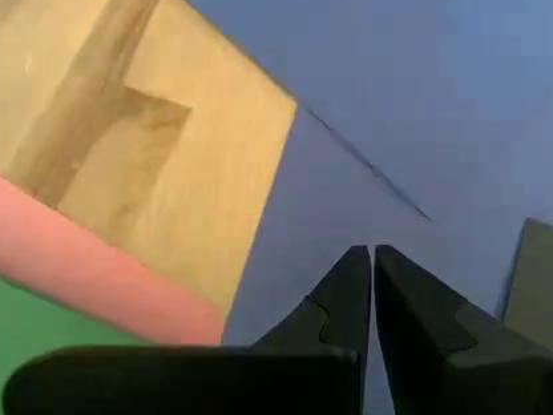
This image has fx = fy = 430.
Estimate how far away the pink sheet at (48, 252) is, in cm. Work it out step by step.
Actual size ≈ 2.0 cm
Edge pixels: (28, 287), (68, 220)
Size in pixels = √((68 − 28)² + (287 − 220)²) = 78 px
Depth = focal length × actual size ÷ size in pixels = 430 × 2.0 ÷ 78 = 11.0 cm
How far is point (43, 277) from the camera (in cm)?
11.4
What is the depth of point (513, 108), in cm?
12.8
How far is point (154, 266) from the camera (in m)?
0.116
